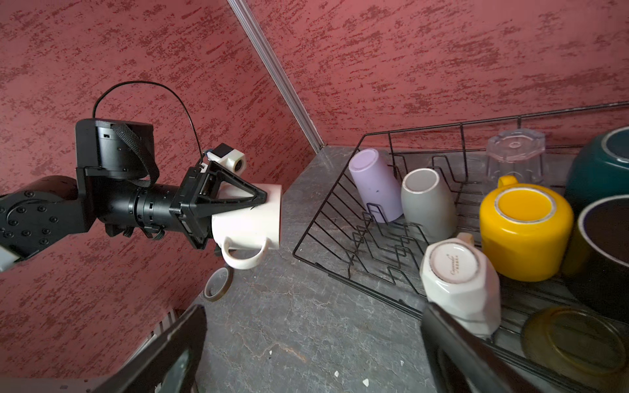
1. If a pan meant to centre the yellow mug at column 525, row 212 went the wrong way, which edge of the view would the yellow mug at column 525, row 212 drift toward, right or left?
right
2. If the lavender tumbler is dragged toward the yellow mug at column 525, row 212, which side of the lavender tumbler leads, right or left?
right
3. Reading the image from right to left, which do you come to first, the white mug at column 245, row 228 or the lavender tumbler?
the lavender tumbler
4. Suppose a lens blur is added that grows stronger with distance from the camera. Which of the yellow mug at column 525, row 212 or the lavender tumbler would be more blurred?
the lavender tumbler
